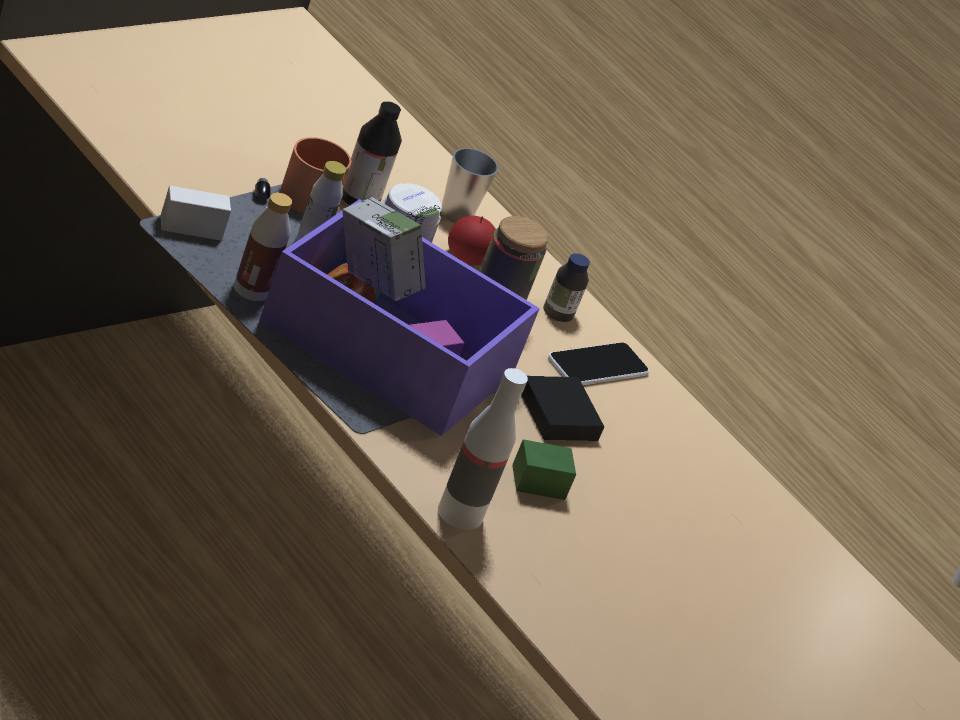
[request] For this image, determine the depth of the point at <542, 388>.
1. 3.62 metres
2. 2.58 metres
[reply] 1
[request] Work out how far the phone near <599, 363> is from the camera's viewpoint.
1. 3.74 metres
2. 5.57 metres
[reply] 1
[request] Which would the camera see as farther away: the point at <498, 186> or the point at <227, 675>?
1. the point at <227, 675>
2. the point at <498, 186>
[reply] 2
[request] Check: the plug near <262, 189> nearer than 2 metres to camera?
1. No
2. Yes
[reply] 1
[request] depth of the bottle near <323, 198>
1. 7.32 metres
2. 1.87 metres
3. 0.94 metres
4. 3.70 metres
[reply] 4
